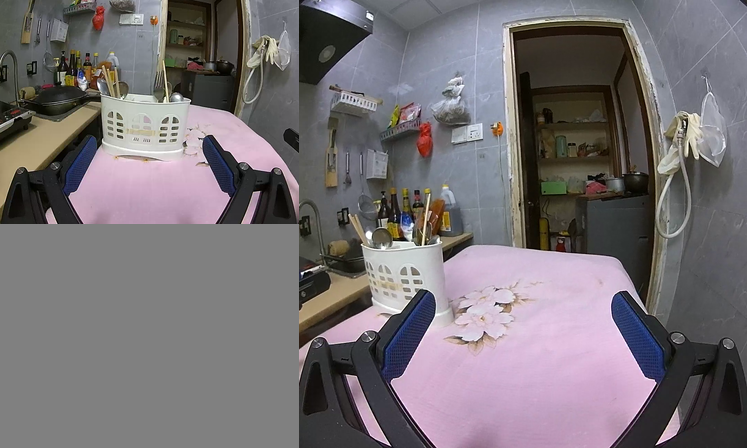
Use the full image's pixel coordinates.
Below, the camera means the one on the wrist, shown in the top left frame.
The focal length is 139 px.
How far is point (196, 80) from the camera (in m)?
1.304
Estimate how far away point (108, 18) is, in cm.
88.1
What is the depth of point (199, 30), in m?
2.066
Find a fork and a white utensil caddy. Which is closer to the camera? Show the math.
Fork: pixel (159, 86), depth ≈ 30.7 cm
White utensil caddy: pixel (145, 124), depth ≈ 25.7 cm
Compare the depths: 25.7 < 30.7
Closer to the camera: white utensil caddy
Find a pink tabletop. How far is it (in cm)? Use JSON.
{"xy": [147, 194], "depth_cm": 18.1}
